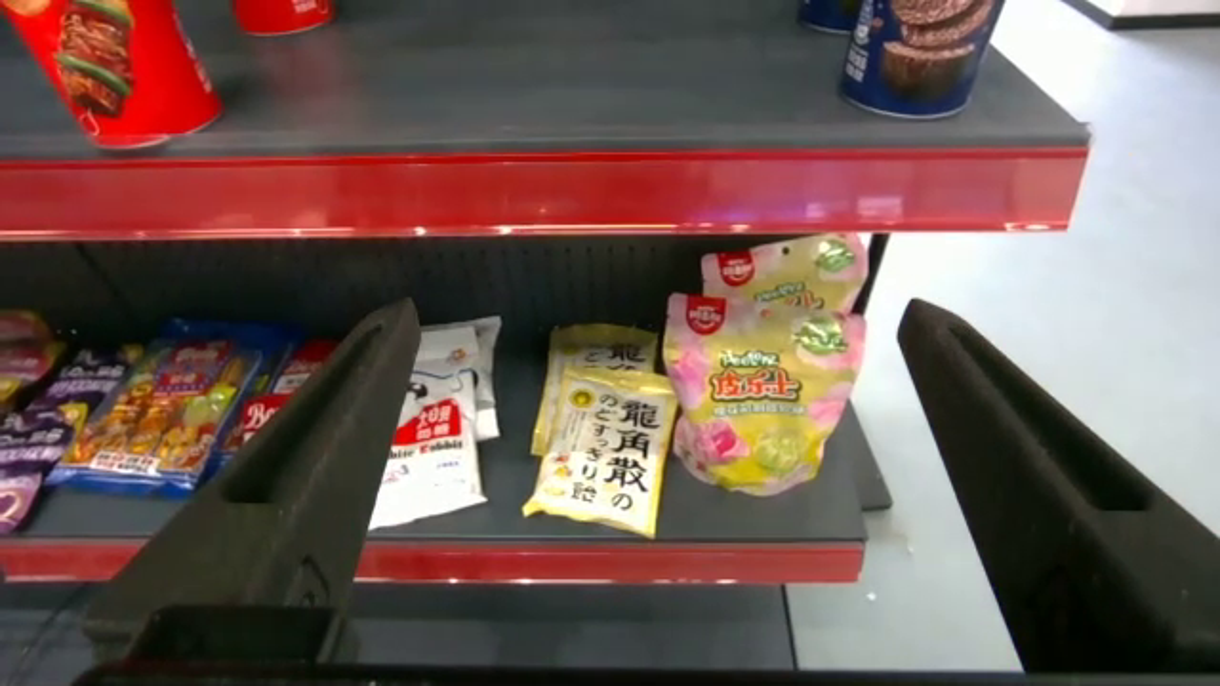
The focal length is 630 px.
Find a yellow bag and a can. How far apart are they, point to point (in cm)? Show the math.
Yellow bag: pixel (607, 450), depth ≈ 66.2 cm
Can: pixel (921, 39), depth ≈ 29.7 cm
Difference in the image plane ≈ 29.7 cm
Depth difference = 66.2 - 29.7 = 36.5 cm
Distance = √(difference in the image plane² + depth difference²) = √(29.7² + 36.5²) = 47.1 cm
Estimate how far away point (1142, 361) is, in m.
1.477
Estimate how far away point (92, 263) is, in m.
0.764
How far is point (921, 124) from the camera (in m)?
0.316
